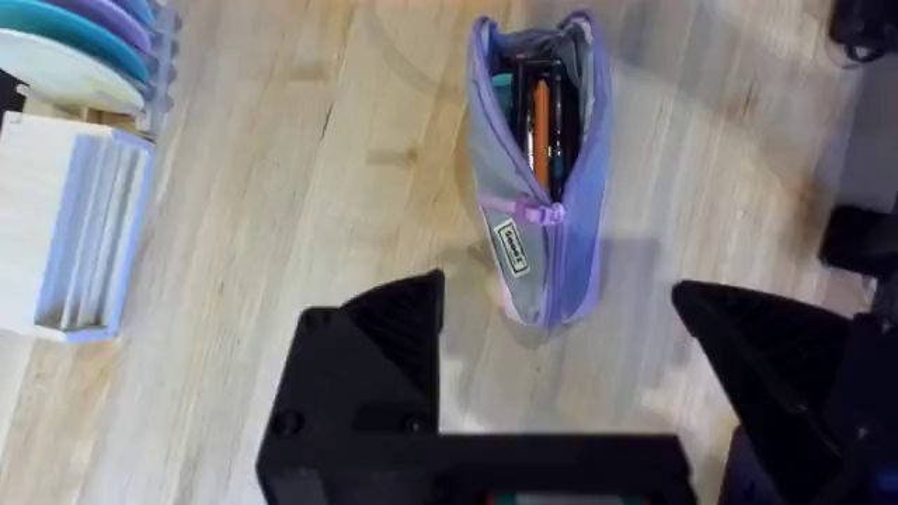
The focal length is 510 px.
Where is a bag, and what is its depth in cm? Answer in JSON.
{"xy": [543, 230], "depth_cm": 32.9}
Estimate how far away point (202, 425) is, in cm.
45.0
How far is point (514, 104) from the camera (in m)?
0.39
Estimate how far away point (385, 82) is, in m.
0.45
